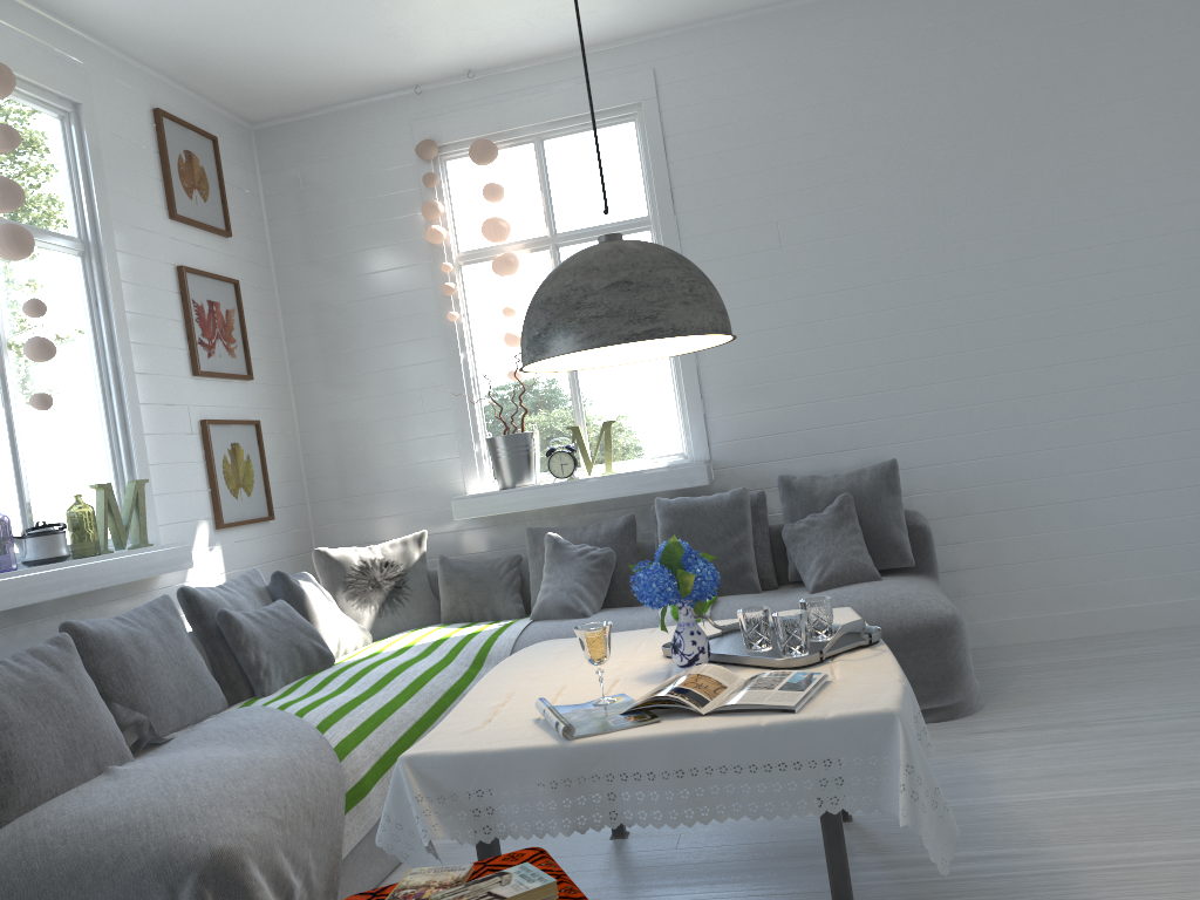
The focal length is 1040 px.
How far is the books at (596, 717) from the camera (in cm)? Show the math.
Edge pixels: (543, 719), (654, 713)
True size ≈ 26.0 cm
Size in pixels = √((654 − 543)² + (719 − 713)²) = 111 px
Distance = focal length × true size ÷ size in pixels = 1040 × 26.0 ÷ 111 = 243.6 cm
